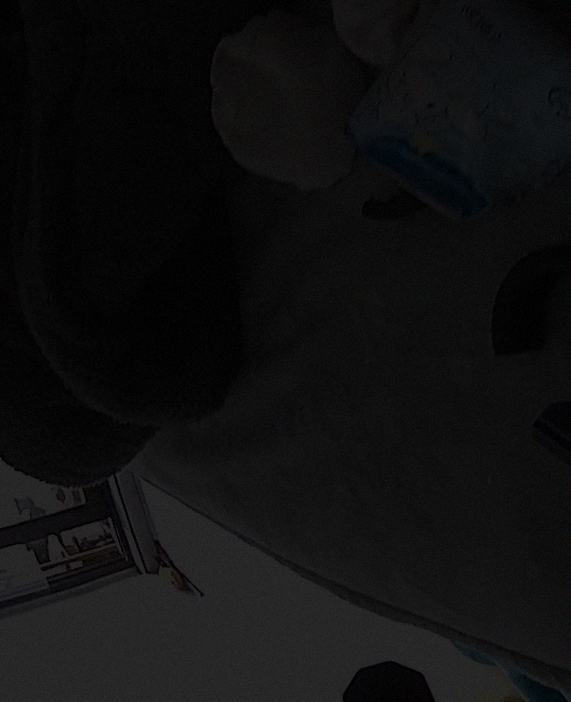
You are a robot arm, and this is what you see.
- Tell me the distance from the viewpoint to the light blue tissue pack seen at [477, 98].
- 169 millimetres
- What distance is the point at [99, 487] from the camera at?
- 2404 millimetres
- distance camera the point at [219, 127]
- 277 millimetres
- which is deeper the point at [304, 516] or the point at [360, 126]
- the point at [304, 516]
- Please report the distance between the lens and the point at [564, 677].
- 249 millimetres
